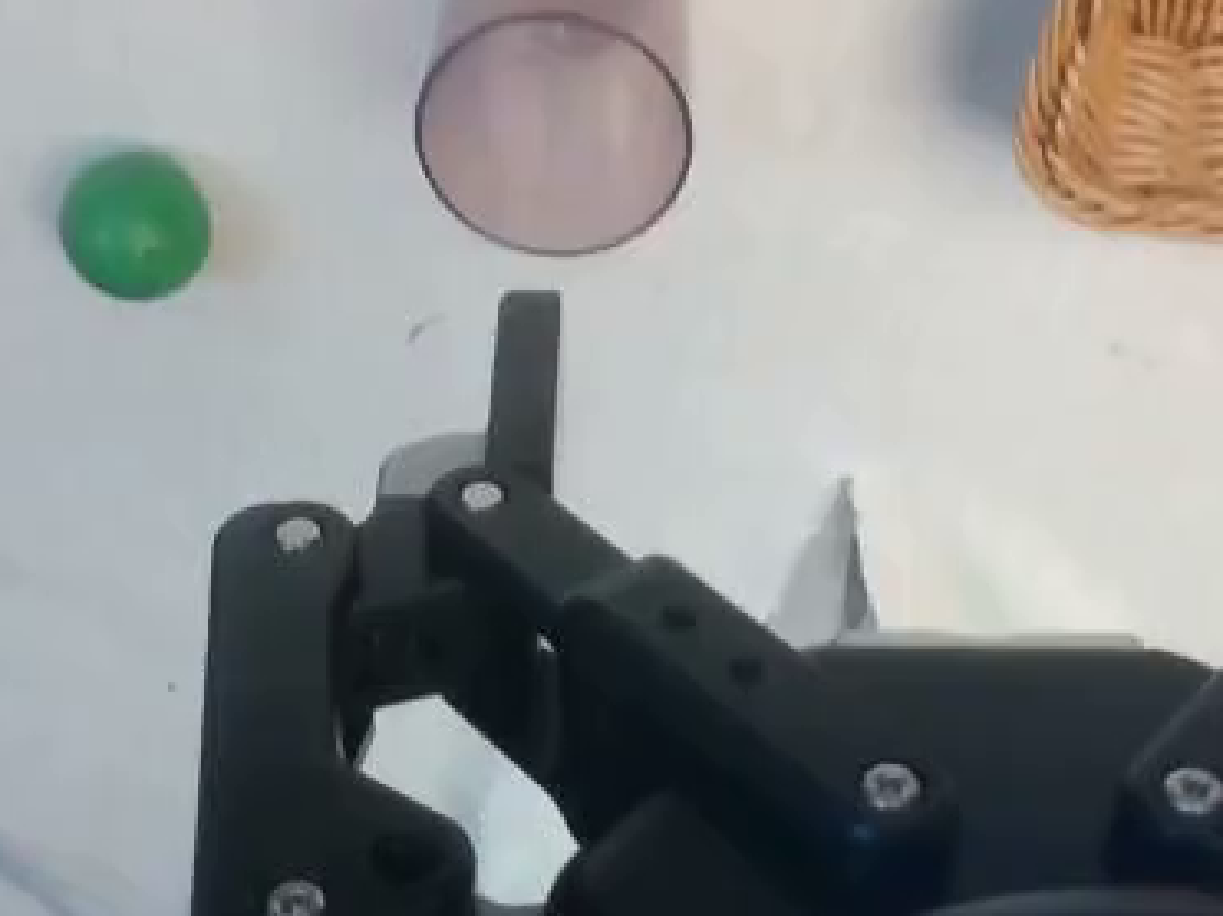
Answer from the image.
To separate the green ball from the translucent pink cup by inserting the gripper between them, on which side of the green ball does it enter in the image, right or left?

Right

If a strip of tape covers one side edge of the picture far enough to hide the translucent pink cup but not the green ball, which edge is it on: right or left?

Right

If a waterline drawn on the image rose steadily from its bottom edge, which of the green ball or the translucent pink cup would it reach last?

The translucent pink cup

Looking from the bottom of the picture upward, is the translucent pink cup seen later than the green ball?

Yes

